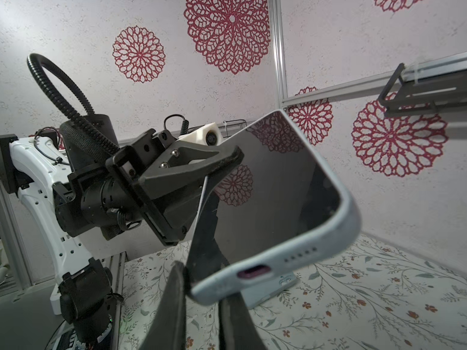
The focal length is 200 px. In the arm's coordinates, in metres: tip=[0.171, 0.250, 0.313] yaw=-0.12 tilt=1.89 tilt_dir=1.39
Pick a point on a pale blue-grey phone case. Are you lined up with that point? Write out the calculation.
Pale blue-grey phone case: at (311, 248)
Where the gripper would land if it went straight down: (205, 280)
Gap right in the picture ~ 0.038 m
Gap up in the picture ~ -0.026 m, after correcting for the viewing angle (in raw pixels, the point is above the landing spot)
Picture right, in the arm's axes = (cos(yaw), sin(yaw)) = (cos(-0.12), sin(-0.12)) = (0.993, -0.120)
Picture up, in the arm's axes = (-sin(yaw), cos(yaw)) = (0.120, 0.993)
Move = gap right * picture right + gap up * picture up = 0.038 * (0.993, -0.120) + (-0.026) * (0.120, 0.993) = (0.035, -0.030) m
Goal = tip + move = (0.171, 0.250) + (0.035, -0.030) = (0.206, 0.220) m
Distance to move = sqrt(0.035**2 + (-0.030)**2) = 0.046 m
Lined up (within 0.02 m)? 0.046 >= 0.02, so no
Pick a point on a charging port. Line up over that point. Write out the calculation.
Charging port: at (255, 272)
Where the gripper would land if it went straight down: (205, 280)
Gap right in the picture ~ 0.021 m
Gap up in the picture ~ -0.020 m, after correcting for the viewing angle (in raw pixels, the point is above the landing spot)
Picture right, in the arm's axes = (cos(yaw), sin(yaw)) = (cos(-0.12), sin(-0.12)) = (0.993, -0.120)
Picture up, in the arm's axes = (-sin(yaw), cos(yaw)) = (0.120, 0.993)
Move = gap right * picture right + gap up * picture up = 0.021 * (0.993, -0.120) + (-0.020) * (0.120, 0.993) = (0.018, -0.022) m
Goal = tip + move = (0.171, 0.250) + (0.018, -0.022) = (0.189, 0.228) m
Distance to move = sqrt(0.018**2 + (-0.022)**2) = 0.028 m
Lined up before moving (within 0.02 m)? 0.028 >= 0.02, so no
